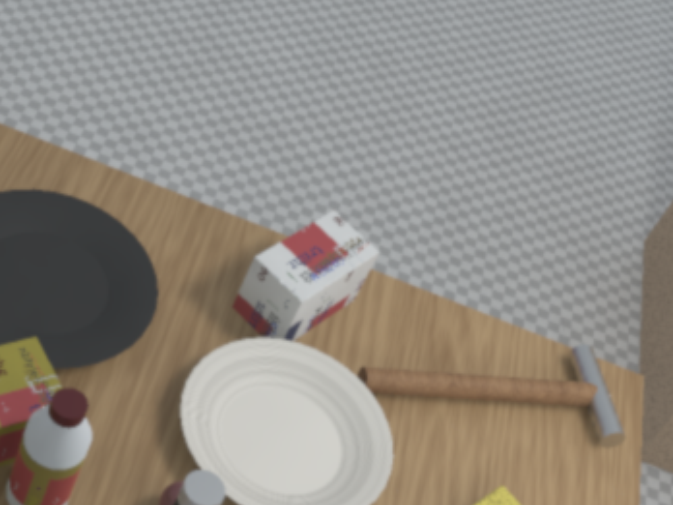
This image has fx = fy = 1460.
d_depth(the hammer seen at (513, 389), the bottle seen at (51, 457)) (m): 0.32
distance from camera to the spot at (62, 337) (m): 1.36
depth reading for the spot at (240, 387) (m): 1.39
depth of the spot at (316, 231) (m): 1.46
straight-line distance the hammer seen at (513, 389) to the bottle seen at (51, 457) (m): 0.52
depth reading for the spot at (66, 289) (m): 1.40
lens-to-spot at (258, 428) distance (m): 1.37
